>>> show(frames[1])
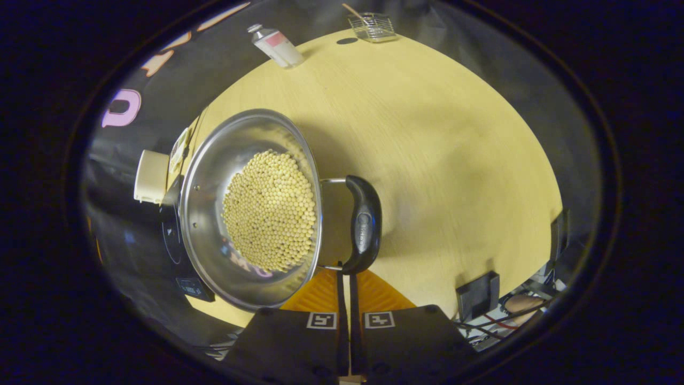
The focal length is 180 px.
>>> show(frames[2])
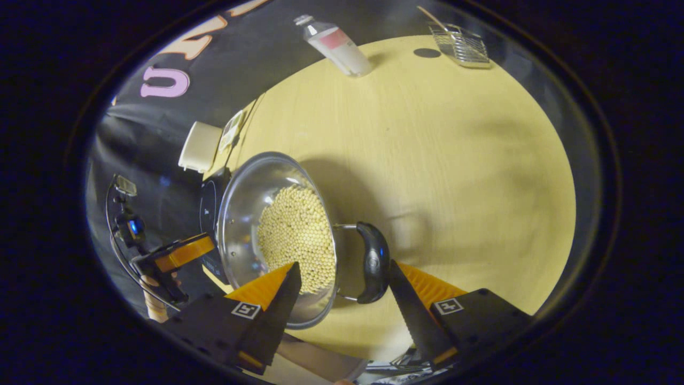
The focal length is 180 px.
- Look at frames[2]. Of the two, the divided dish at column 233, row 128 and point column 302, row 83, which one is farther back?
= divided dish at column 233, row 128
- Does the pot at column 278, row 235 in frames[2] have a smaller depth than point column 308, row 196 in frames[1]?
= No
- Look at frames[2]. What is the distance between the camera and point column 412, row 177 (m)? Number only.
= 0.185
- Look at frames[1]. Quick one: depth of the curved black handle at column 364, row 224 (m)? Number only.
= 0.106
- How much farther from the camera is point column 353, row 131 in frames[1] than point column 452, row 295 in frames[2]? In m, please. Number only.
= 0.136
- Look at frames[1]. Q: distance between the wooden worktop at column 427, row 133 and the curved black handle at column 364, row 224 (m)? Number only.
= 0.159
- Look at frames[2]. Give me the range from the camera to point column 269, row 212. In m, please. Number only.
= 0.309
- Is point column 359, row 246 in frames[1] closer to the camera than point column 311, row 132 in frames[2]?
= Yes
